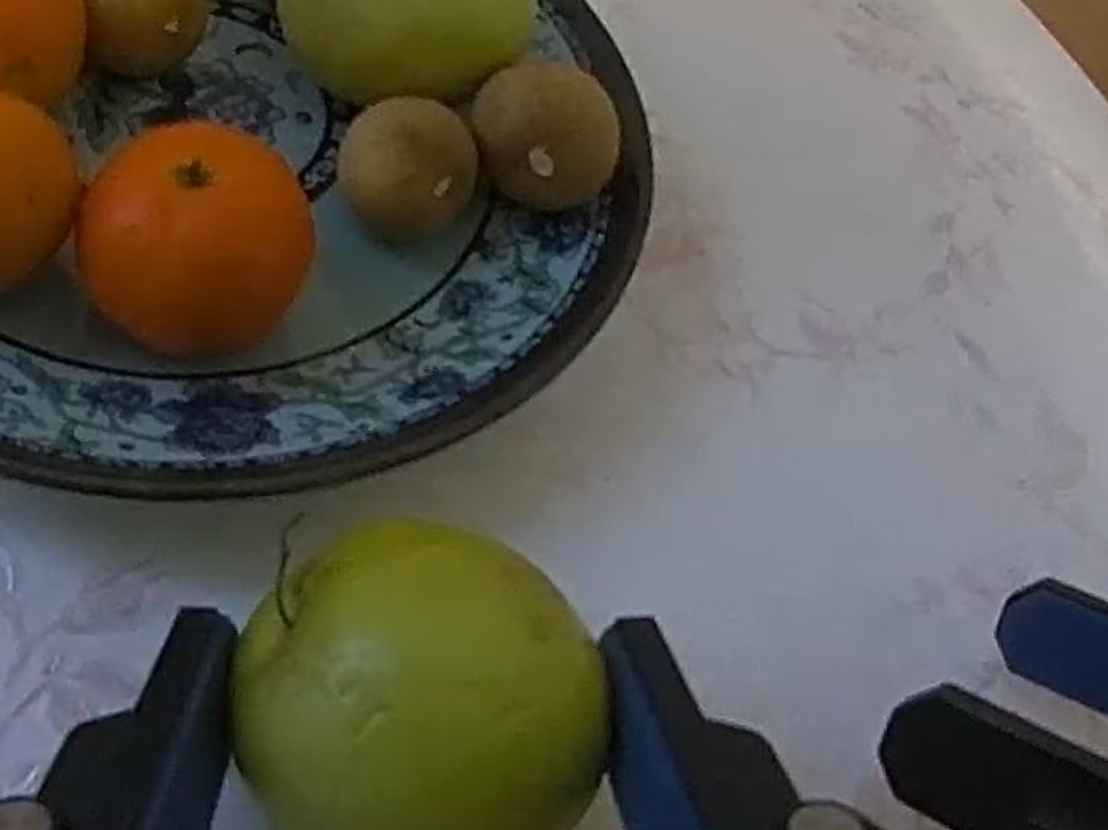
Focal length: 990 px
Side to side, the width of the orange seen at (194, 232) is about 3.4cm.
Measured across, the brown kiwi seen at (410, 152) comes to 2.4cm.
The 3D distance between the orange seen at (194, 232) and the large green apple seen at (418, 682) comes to 6.9cm.
